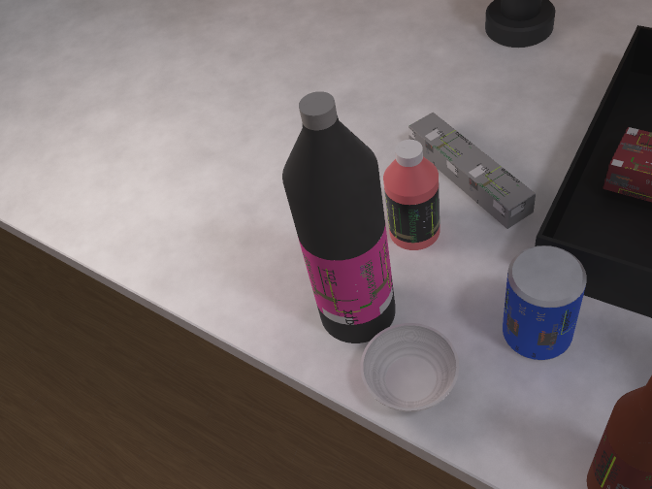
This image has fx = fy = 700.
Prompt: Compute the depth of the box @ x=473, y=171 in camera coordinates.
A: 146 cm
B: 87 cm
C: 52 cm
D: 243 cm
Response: B: 87 cm

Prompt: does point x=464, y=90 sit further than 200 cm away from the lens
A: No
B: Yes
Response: A: No

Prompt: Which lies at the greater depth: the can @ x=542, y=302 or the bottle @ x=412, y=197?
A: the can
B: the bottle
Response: B: the bottle

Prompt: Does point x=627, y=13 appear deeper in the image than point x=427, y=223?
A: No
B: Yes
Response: B: Yes

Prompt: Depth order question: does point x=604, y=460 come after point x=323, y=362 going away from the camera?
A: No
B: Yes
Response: A: No

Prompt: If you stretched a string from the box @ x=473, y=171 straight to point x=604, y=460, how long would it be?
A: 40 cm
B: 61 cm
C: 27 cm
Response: A: 40 cm

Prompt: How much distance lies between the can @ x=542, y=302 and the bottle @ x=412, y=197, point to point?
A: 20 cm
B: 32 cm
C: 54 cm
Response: A: 20 cm

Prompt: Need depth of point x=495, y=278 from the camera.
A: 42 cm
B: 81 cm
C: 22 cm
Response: B: 81 cm

